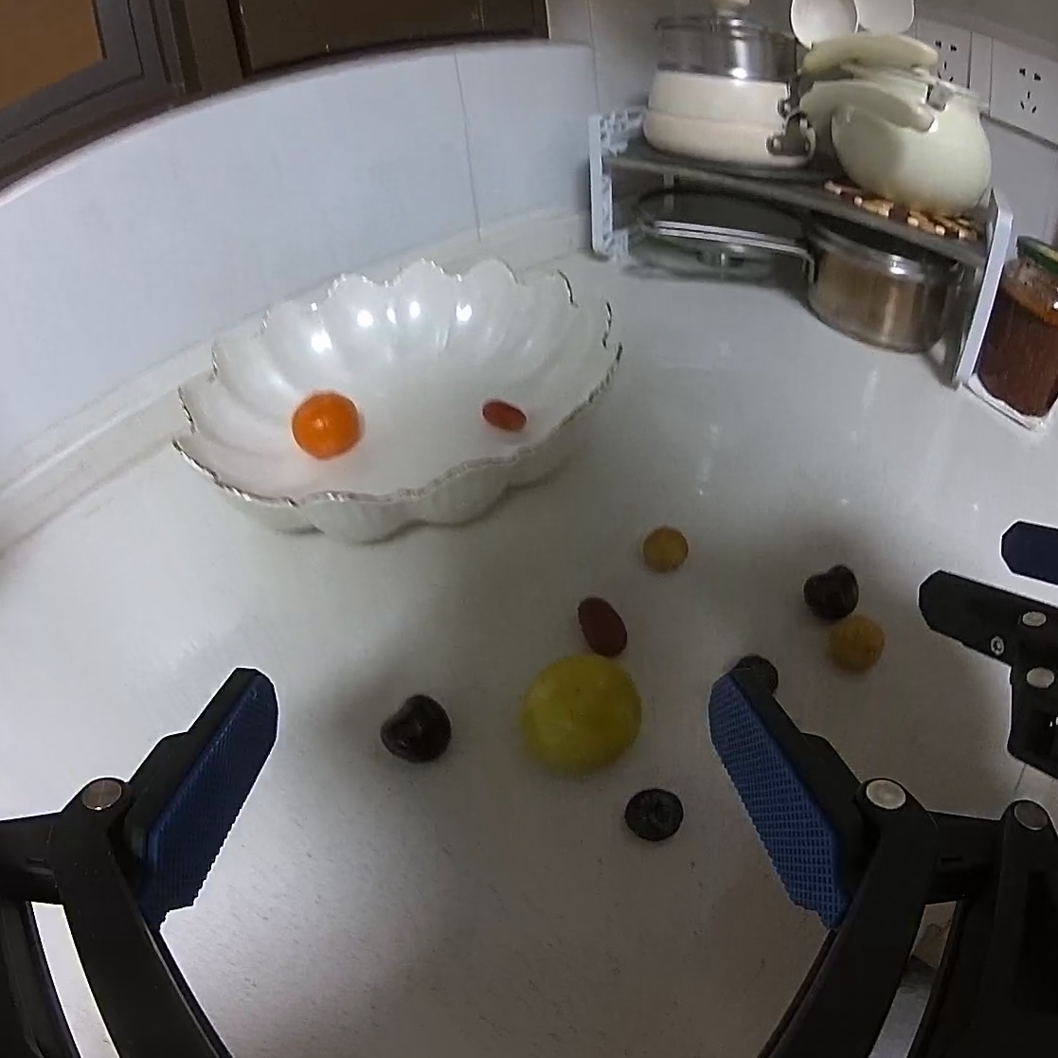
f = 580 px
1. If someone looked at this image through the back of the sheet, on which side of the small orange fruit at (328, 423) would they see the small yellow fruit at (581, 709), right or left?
left
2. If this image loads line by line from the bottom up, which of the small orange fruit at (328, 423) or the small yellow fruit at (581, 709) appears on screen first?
the small yellow fruit
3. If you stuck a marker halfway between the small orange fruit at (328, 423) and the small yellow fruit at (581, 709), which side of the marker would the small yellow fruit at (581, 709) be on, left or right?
right
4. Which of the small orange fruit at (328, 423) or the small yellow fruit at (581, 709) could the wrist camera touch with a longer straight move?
the small orange fruit
